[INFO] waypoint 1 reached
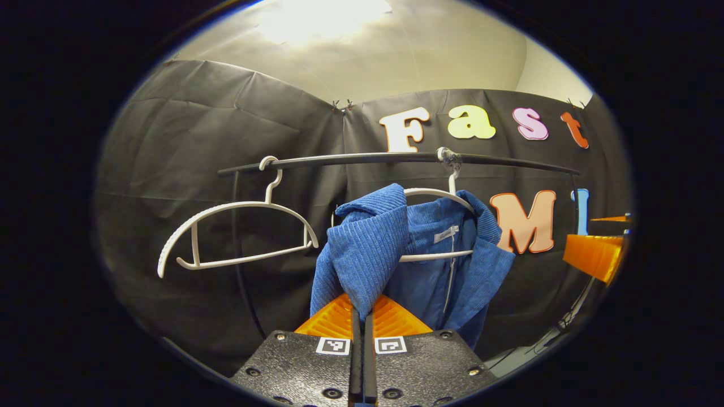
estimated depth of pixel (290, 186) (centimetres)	70.7
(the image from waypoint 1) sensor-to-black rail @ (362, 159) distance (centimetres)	26.1
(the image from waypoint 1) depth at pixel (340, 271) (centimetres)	11.5
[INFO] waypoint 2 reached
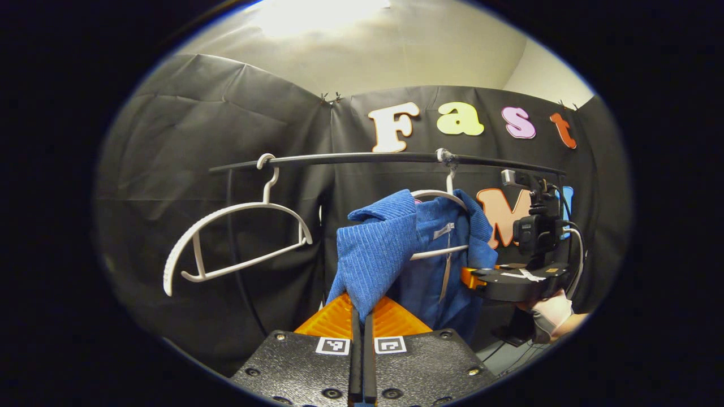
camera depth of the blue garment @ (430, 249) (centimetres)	24.4
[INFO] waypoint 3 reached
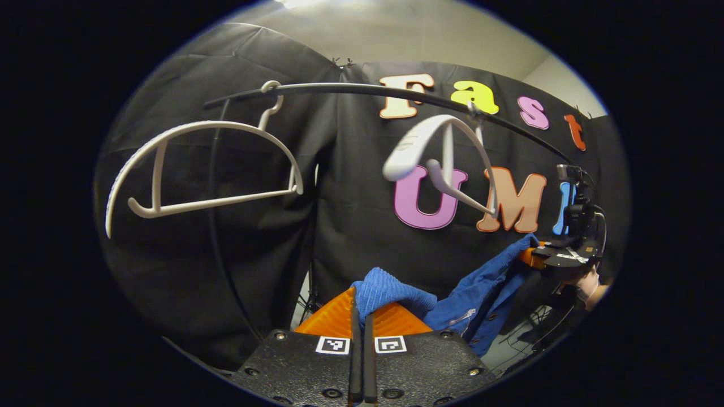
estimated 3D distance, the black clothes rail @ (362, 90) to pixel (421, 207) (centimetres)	61.0
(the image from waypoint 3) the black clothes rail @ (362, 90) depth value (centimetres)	19.0
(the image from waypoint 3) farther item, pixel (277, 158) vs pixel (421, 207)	pixel (421, 207)
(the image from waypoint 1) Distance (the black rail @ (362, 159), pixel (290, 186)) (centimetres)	53.7
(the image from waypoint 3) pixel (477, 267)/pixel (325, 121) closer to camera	pixel (477, 267)
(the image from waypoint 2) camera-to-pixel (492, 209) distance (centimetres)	56.7
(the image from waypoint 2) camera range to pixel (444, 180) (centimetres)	69.4
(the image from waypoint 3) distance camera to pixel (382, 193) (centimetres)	76.1
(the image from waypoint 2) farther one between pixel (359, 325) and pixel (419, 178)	pixel (419, 178)
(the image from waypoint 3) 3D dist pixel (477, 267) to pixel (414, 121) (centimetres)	75.8
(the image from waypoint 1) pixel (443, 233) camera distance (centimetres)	24.4
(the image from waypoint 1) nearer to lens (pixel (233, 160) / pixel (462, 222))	pixel (462, 222)
